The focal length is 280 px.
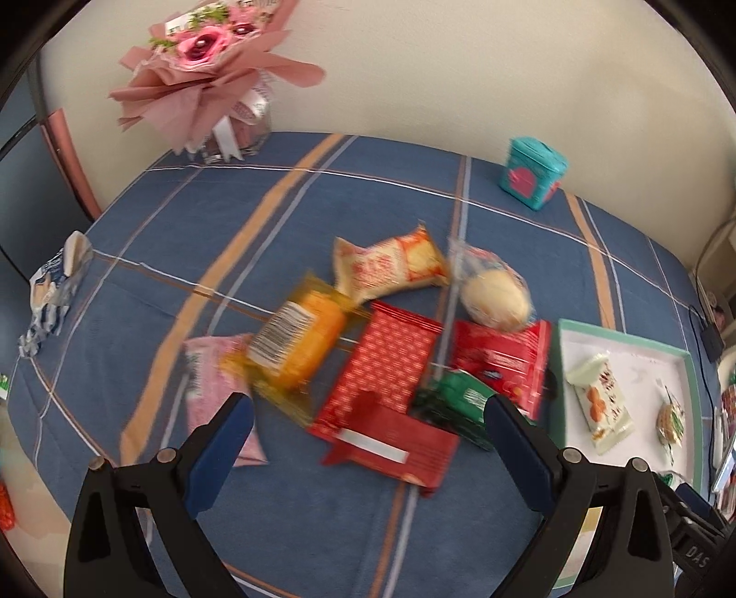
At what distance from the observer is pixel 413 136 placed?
0.43 meters

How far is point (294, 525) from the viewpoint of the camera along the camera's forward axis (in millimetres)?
151

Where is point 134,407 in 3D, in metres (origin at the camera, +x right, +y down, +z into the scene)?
(-0.211, 0.083, 0.181)

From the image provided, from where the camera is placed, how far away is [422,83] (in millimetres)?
352

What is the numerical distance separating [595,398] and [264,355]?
0.868 feet

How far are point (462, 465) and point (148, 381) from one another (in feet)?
0.90

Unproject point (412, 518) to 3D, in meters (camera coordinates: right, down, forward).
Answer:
(0.031, 0.139, 0.156)

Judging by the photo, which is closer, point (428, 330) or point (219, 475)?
point (219, 475)

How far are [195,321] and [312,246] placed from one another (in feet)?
0.45

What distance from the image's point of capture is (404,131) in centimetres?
43.2

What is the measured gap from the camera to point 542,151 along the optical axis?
28.2 cm

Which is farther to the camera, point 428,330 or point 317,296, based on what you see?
point 428,330

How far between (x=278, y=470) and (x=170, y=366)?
0.441ft

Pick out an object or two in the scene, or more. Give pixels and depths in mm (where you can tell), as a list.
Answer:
- pink pack (212, 382): 169 mm
- beige pack (391, 267): 227 mm
- blue-white wrapper (51, 290)
- green pack (460, 405): 158 mm
- pink bouquet (216, 69)
- orange pack (299, 345): 174 mm

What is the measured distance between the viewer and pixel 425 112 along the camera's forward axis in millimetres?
393

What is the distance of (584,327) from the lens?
206 mm

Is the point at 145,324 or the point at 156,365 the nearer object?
the point at 156,365

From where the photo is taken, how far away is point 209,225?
0.30m
